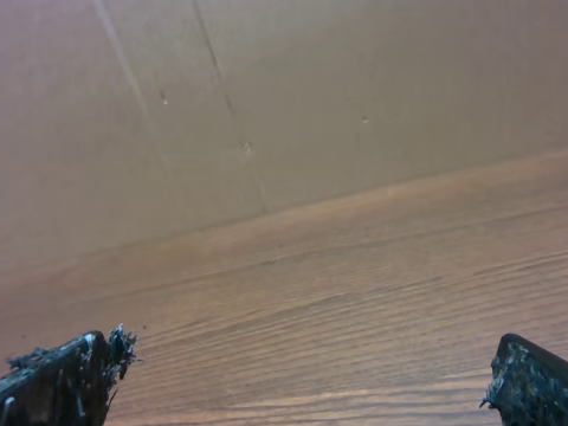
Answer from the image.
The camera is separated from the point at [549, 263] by 34.1 cm.
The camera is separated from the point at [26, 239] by 75.9 cm.
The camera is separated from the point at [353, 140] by 58.7 cm.
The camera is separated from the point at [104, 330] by 49.5 cm.
